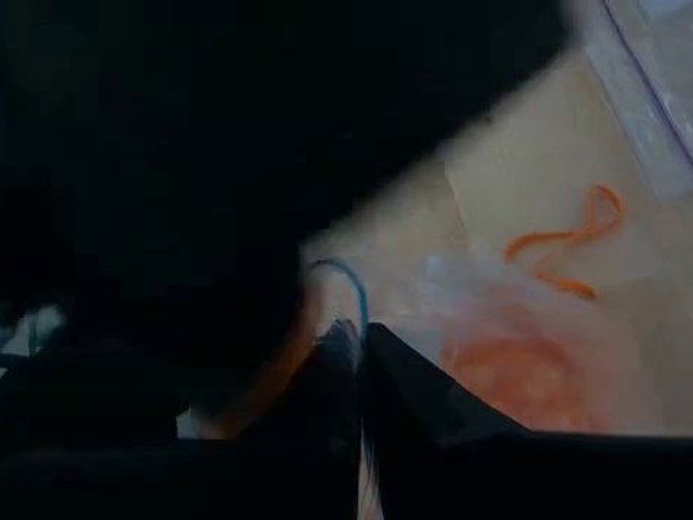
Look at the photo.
What is the depth value of the spot at pixel column 575, row 166 (m)? 0.285
Quick one: the spot at pixel column 576, row 65 or the spot at pixel column 478, row 419, which is farther out from the camera? spot at pixel column 576, row 65
So how far is the spot at pixel column 569, row 318 from the spot at pixel column 575, row 166 (m)? 0.089
Find the distance between the spot at pixel column 576, row 65 and the spot at pixel column 478, row 419. Answer in m. 0.301
Find the distance between the spot at pixel column 641, row 211 and the spot at pixel column 578, row 97. Answer in m. 0.081
What distance is the spot at pixel column 641, row 211 from the camera at (m)? 0.261
